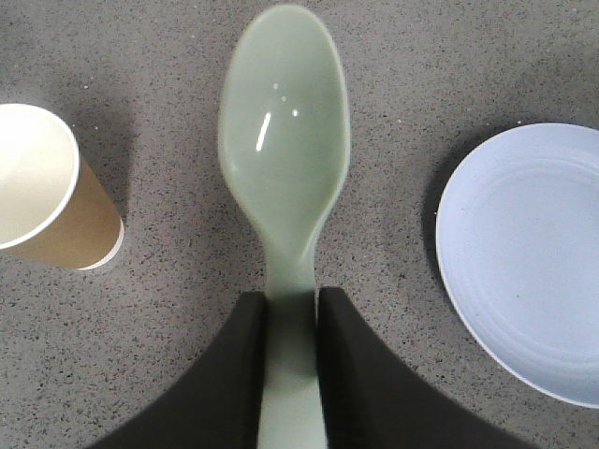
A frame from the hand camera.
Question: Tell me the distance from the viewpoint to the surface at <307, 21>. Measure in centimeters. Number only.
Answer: 13.2

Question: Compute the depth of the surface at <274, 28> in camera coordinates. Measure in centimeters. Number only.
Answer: 13.2

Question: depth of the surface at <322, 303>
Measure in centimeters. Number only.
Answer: 10.6

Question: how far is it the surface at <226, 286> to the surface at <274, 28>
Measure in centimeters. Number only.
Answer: 26.9

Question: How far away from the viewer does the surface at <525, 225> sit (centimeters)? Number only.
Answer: 38.7

